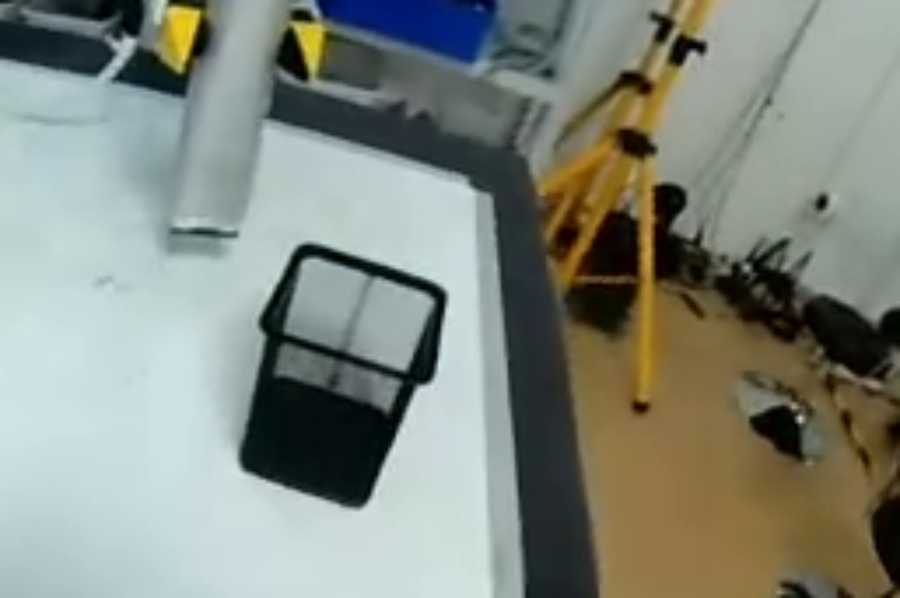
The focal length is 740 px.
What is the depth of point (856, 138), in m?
2.474
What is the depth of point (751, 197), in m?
2.644
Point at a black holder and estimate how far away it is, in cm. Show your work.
Location: (355, 326)
Endpoints: (298, 491), (374, 265)
Apparent size = √((374 − 298)² + (491 − 265)²) = 238 px
Actual size ≈ 12.1 cm
Depth = focal length × actual size ÷ apparent size = 740 × 12.1 ÷ 238 = 37.6 cm
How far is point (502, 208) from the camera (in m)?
0.689
